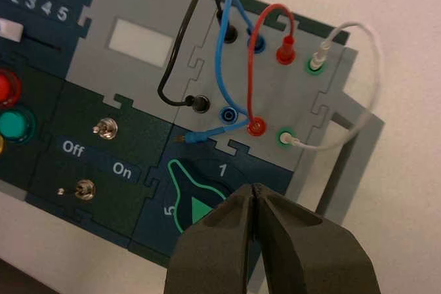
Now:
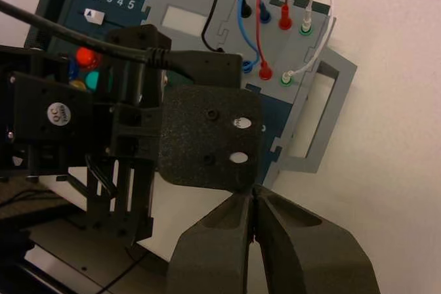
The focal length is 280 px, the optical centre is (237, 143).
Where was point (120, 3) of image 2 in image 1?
[46, 11]
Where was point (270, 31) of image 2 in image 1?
[263, 64]
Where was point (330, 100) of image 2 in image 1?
[345, 167]
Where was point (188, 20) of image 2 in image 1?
[146, 42]
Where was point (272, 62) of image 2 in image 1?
[266, 111]
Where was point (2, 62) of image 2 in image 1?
moved
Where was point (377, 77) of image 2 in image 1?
[395, 116]
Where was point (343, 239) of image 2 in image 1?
on the gripper
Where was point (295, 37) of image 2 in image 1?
[298, 74]
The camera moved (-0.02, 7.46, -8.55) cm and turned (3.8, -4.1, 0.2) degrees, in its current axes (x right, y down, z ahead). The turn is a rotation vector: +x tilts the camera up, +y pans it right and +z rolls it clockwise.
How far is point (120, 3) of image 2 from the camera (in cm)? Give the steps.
Match in image 1: (46, 11)
Lens distortion: small
Without the rotation = (46, 11) rotated by (-3.8, 4.1, -0.2) degrees = (78, 39)
Parallax in x = 78 - 120 = -42 px
Pixels from centre = 78 - 237 = -159 px
Depth = (focal length · move right - pixels from centre · move ahead) / parallax = (280 · (-0.02) - (-159) · (-8.55)) / (-42) = (-5.6 - 1359.45) / (-42) = -1365.05 / (-42) = 32.5 cm
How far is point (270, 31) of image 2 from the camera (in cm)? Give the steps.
Match in image 1: (263, 64)
Lens distortion: small
Without the rotation = (263, 64) rotated by (-3.8, 4.1, -0.2) degrees = (283, 83)
Parallax in y = 83 - 31 = 52 px
Pixels from centre = 83 - 143 = -60 px
Depth = (focal length · move down - pixels from centre · move ahead) / parallax = (280 · 7.46 - (-60) · (-8.55)) / 52 = (2088.8 - 513) / 52 = 1575.8 / 52 = 30.3 cm
